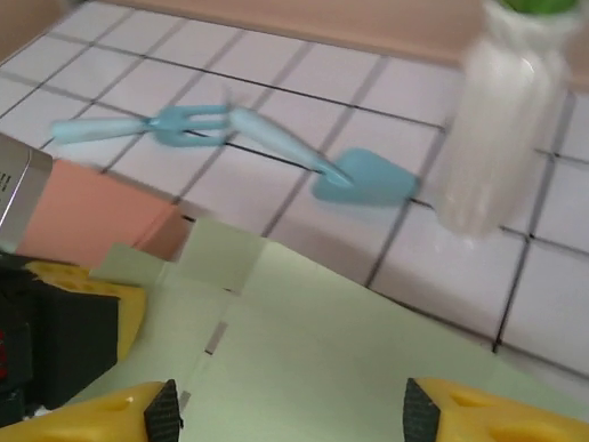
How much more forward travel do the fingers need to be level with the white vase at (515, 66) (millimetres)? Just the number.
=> 196
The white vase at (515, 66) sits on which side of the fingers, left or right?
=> right
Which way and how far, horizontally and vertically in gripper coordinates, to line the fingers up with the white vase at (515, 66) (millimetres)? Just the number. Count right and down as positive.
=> 127, -47
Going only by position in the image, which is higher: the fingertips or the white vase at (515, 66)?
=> the white vase at (515, 66)
